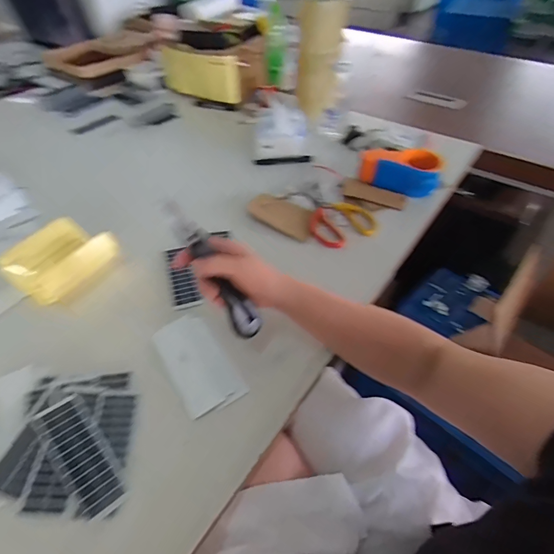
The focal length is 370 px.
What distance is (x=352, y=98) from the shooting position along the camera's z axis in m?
0.938

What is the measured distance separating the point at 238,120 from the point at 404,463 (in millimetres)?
871

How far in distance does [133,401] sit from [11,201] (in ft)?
1.633

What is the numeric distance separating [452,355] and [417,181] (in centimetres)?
40.9

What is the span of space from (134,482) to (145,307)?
0.246 m

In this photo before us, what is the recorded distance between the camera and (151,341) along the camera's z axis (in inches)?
19.38

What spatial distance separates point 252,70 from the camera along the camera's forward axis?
1003mm

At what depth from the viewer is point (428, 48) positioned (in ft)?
4.596

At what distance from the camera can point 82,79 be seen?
1037 mm

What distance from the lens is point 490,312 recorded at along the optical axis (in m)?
1.020

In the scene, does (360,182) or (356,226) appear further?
(360,182)

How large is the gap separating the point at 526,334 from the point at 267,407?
695 millimetres

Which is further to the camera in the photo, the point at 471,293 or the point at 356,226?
the point at 471,293

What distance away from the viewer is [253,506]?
390 millimetres

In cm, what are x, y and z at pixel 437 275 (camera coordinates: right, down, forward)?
(47.3, -0.5, 109.1)

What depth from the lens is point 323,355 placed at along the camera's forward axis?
467 millimetres

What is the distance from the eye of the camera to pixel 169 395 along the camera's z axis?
44.1cm

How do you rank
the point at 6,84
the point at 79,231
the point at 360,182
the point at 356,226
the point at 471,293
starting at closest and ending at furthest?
the point at 79,231 < the point at 356,226 < the point at 360,182 < the point at 471,293 < the point at 6,84

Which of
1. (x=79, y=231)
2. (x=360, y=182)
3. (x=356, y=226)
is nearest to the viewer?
(x=79, y=231)

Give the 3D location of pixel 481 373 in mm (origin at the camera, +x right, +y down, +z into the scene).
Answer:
(205, 96, 370)

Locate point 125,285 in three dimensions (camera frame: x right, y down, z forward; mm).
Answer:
(-226, 12, 552)

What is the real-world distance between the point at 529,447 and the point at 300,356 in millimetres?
243

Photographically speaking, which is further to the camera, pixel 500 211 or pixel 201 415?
pixel 500 211
